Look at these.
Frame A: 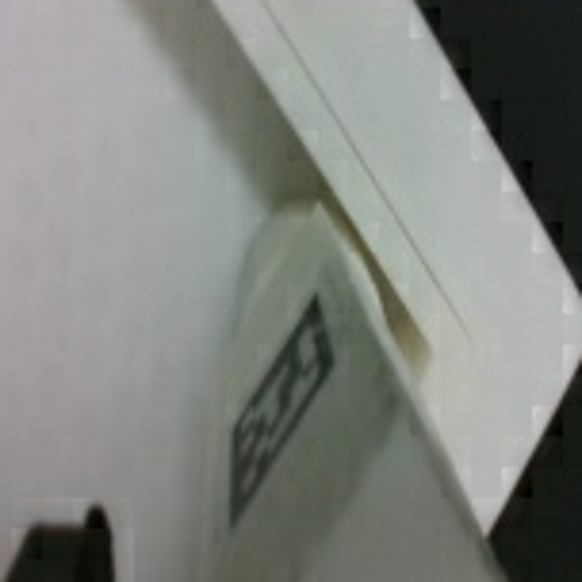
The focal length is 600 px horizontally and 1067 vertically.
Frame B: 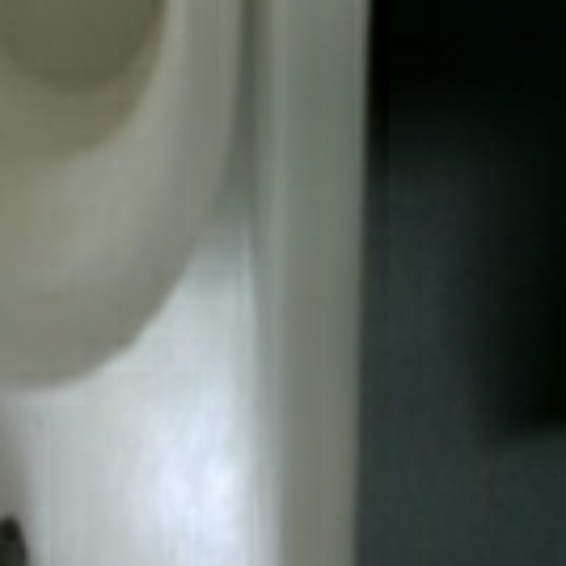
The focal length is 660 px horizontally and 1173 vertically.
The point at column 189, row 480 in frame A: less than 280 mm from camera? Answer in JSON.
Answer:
{"result": true}
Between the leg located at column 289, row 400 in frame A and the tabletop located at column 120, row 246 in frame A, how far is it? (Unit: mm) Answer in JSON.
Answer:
{"result_mm": 73}
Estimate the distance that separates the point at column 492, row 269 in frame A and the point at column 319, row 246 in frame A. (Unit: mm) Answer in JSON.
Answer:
{"result_mm": 40}
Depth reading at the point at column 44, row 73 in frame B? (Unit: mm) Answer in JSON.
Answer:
{"result_mm": 78}
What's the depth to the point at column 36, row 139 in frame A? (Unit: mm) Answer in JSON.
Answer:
{"result_mm": 145}
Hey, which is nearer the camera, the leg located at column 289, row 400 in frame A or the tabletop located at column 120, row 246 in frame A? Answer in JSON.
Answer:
{"result": "leg"}
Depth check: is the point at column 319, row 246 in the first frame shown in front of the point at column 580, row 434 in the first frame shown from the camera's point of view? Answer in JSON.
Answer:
{"result": true}
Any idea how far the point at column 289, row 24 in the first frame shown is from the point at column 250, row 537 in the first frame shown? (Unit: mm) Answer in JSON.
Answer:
{"result_mm": 61}
